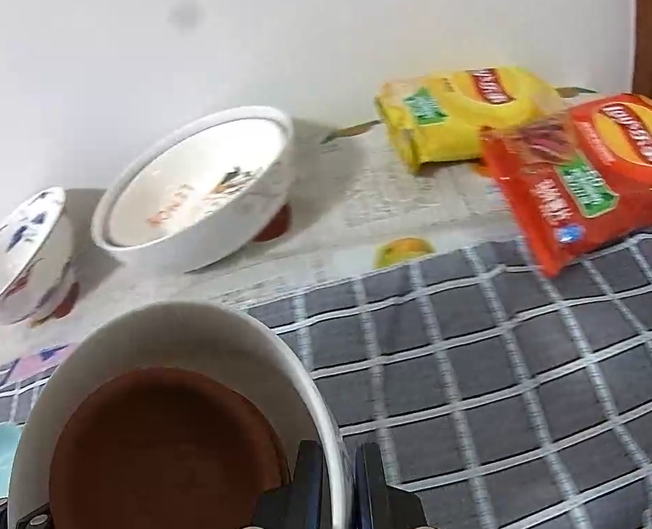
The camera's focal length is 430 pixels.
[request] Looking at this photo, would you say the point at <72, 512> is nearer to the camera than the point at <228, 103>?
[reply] yes
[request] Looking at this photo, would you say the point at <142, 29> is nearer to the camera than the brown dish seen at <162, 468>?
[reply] no
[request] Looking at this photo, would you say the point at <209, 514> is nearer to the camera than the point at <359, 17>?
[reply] yes
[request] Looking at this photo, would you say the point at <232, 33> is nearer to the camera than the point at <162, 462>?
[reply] no
